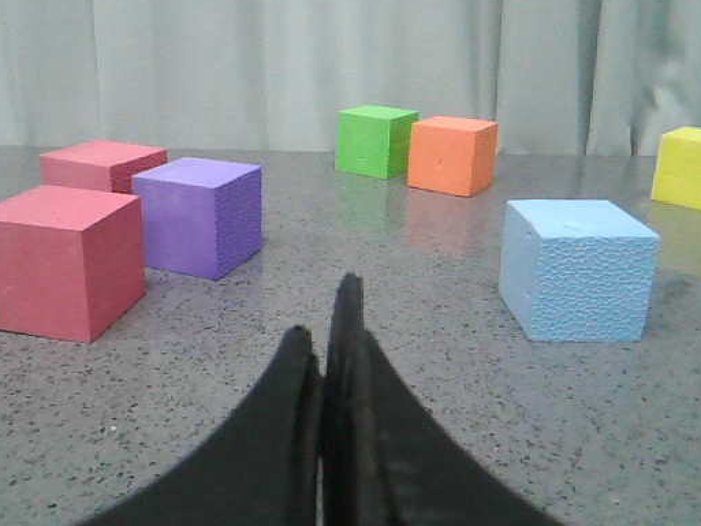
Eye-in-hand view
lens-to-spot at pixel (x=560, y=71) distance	74 cm
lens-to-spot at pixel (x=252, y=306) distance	39 cm
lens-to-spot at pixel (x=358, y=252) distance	47 cm
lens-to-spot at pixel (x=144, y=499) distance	7 cm
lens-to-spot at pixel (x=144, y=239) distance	43 cm
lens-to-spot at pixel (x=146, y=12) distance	70 cm
